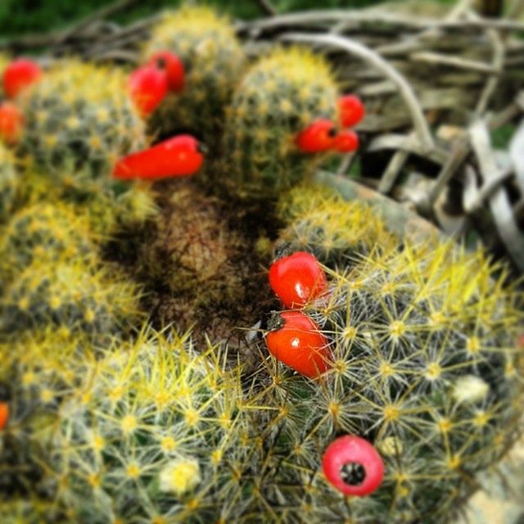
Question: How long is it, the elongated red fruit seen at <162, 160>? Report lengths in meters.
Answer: roughly 0.017 meters

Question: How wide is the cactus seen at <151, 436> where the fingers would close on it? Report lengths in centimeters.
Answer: roughly 3.2 centimeters

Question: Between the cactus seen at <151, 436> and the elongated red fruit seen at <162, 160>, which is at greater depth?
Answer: the elongated red fruit

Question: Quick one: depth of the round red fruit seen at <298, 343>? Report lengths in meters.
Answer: roughly 0.133 meters

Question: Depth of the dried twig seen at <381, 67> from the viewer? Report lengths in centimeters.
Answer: roughly 24.7 centimeters

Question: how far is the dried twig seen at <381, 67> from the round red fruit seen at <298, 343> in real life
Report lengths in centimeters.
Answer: roughly 13.0 centimeters

